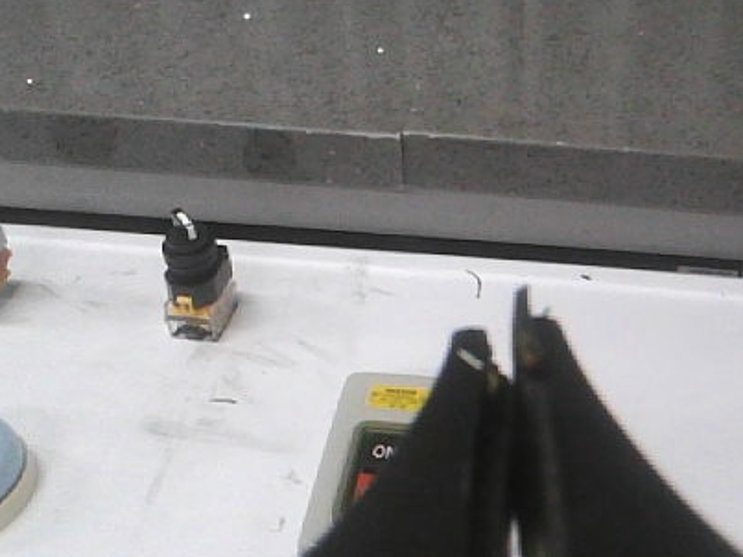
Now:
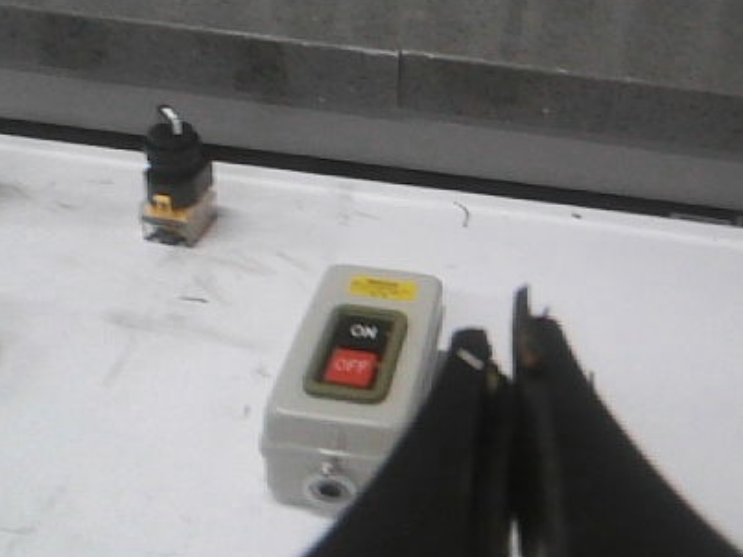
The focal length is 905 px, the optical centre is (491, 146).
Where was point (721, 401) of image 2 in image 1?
[733, 475]
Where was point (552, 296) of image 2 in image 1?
hidden
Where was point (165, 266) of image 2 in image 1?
[192, 364]
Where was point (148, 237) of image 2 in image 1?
[174, 332]
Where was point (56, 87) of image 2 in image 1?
[71, 180]
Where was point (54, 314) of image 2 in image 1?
[90, 427]
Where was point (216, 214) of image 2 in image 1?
[237, 302]
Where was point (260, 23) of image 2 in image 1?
[265, 110]
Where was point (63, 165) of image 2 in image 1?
[85, 257]
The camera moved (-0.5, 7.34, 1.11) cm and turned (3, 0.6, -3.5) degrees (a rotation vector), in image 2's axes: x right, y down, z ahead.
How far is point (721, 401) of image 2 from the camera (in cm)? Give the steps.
In image 1: (733, 475)
Lens distortion: small
Corrected for the turn = (733, 475) rotated by (-3, -0.6, 3.5) degrees = (706, 543)
Disparity in y = 543 - 401 = 142 px
Pixels from centre = 543 - 146 = 397 px
Depth = (focal length * move down - pixels from centre * move ahead) / disparity = (905 * 7.34 - 397 * 1.11) / 142 = (6642.7 - 440.67) / 142 = 6202.03 / 142 = 43.7 cm
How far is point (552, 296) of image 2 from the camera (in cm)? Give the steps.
In image 1: hidden, so can't triangulate
Depth: about 49.7 cm
